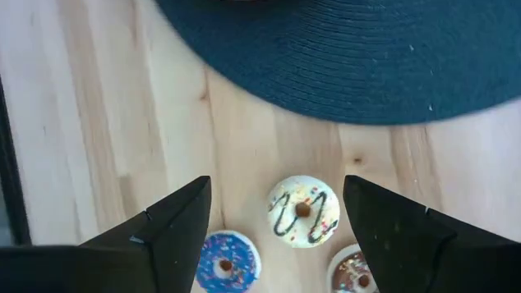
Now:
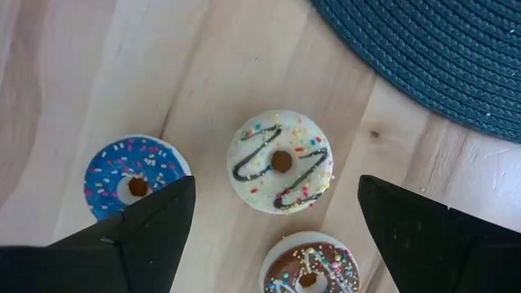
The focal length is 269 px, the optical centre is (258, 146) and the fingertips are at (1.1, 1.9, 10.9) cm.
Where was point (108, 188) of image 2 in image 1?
[209, 273]
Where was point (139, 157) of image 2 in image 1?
[217, 248]
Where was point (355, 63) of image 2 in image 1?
[318, 121]
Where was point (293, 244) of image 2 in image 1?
[338, 261]
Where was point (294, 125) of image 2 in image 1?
[295, 187]
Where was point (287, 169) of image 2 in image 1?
[309, 213]
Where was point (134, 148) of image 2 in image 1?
[212, 244]
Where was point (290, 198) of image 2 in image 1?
[317, 233]
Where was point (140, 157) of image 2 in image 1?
[218, 247]
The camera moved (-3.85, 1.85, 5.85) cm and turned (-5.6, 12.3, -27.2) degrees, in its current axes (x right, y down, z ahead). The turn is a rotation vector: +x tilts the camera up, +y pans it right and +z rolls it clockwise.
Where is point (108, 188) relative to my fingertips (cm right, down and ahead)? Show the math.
Same point in image 1: (209, 273)
Lens distortion: small, but the shift is too small to rely on once the turn is undone
Depth ≈ 12.0 cm
Right of the camera = (x - centre x) * depth / focal length = (108 - 258) * 12.0 / 269 = -6.7 cm
Down from the camera = (y - centre y) * depth / focal length = (188 - 146) * 12.0 / 269 = 1.9 cm
Offset = (right, down, depth) - fingertips = (-6.7, 1.9, 12.0) - (1.1, 1.9, 10.9) = (-7.8, 0.0, 1.1) cm
Between the fingers? no
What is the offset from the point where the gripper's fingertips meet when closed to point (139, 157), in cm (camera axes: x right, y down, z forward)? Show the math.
Same point in image 1: (217, 248)
Lens distortion: small, but the shift is too small to rely on once the turn is undone
Depth ≈ 11.7 cm
Right of the camera = (x - centre x) * depth / focal length = (139 - 258) * 11.7 / 269 = -5.2 cm
Down from the camera = (y - centre y) * depth / focal length = (157 - 146) * 11.7 / 269 = 0.5 cm
Offset = (right, down, depth) - fingertips = (-5.2, 0.5, 11.7) - (1.1, 1.9, 10.9) = (-6.3, -1.4, 0.8) cm
Between the fingers? no
